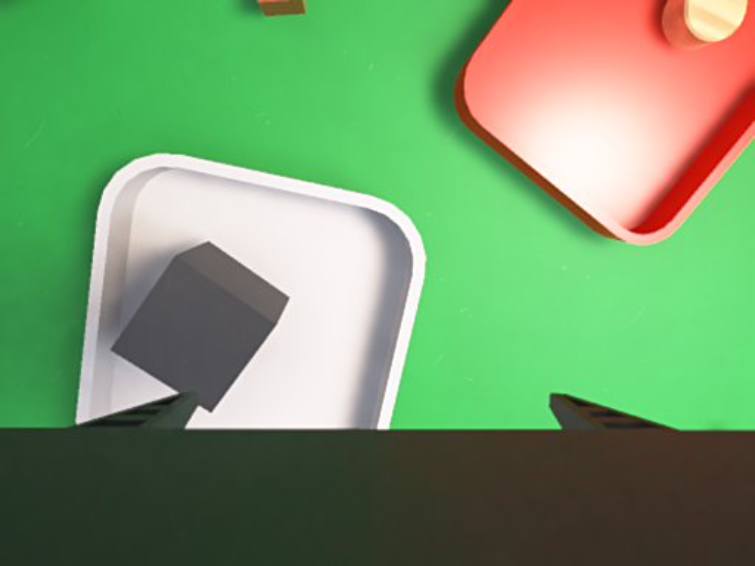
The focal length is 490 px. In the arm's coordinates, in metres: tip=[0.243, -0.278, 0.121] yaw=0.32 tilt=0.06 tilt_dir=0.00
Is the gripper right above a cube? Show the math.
Cube: at (202, 323)
Where the gripper would land: (360, 283)
Offset right in the picture ~ -0.079 m
Offset up in the picture ~ -0.007 m
Picture right, in the arm's axes = (cos(yaw), sin(yaw)) = (cos(0.32), sin(0.32)) = (0.949, 0.315)
Picture up, in the arm's axes = (-sin(yaw), cos(yaw)) = (-0.315, 0.949)
Move = offset right * picture right + offset up * picture up = -0.079 * (0.949, 0.315) + (-0.007) * (-0.315, 0.949) = (-0.073, -0.032) m
Target = tip + move = (0.243, -0.278) + (-0.073, -0.032) = (0.170, -0.310) m
Length of the move = sqrt((-0.073)**2 + (-0.032)**2) = 0.080 m
Lined up (within 0.02 m)? 0.080 >= 0.02, so no
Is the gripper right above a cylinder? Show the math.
Cylinder: at (701, 21)
Where the gripper would land: (360, 283)
Offset right in the picture ~ 0.184 m
Offset up in the picture ~ 0.146 m
Picture right, in the arm's axes = (cos(yaw), sin(yaw)) = (cos(0.32), sin(0.32)) = (0.949, 0.315)
Picture up, in the arm's axes = (-sin(yaw), cos(yaw)) = (-0.315, 0.949)
Move = offset right * picture right + offset up * picture up = 0.184 * (0.949, 0.315) + 0.146 * (-0.315, 0.949) = (0.129, 0.197) m
Target = tip + move = (0.243, -0.278) + (0.129, 0.197) = (0.372, -0.081) m
Length of the move = sqrt(0.129**2 + 0.197**2) = 0.235 m
Lined up (within 0.02 m)? 0.235 >= 0.02, so no
